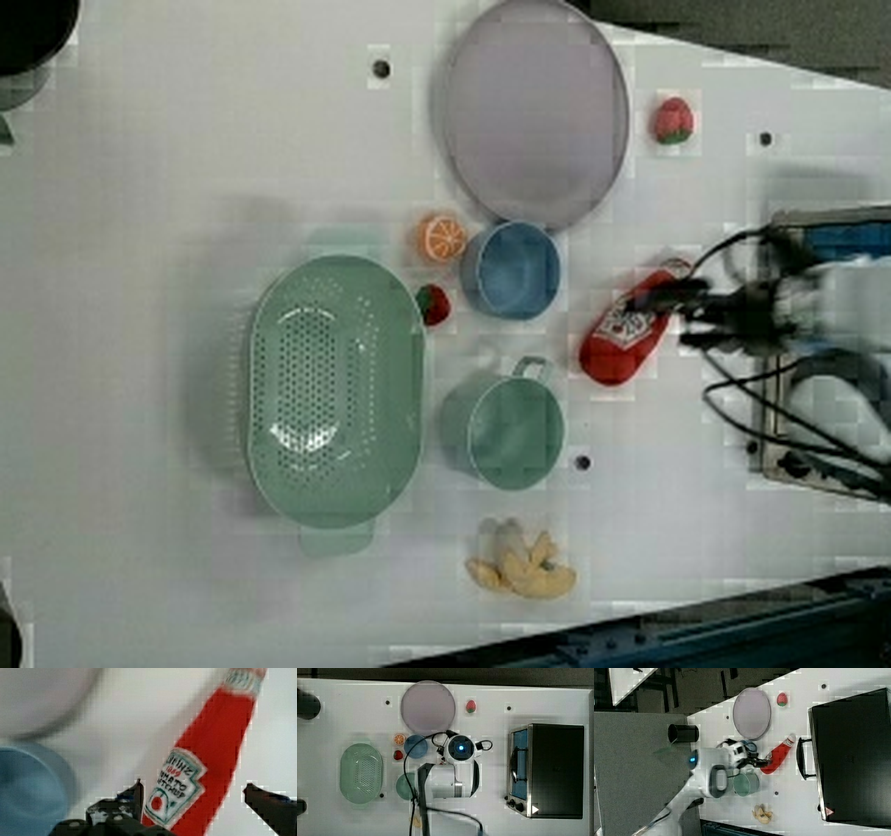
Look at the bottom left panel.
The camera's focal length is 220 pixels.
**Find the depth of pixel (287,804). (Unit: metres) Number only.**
0.123

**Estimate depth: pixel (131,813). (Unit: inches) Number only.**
4.3

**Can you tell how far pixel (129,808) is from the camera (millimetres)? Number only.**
113

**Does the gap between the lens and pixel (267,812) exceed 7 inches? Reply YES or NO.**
NO.

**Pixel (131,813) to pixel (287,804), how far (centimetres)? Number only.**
8.8

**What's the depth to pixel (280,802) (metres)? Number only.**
0.128

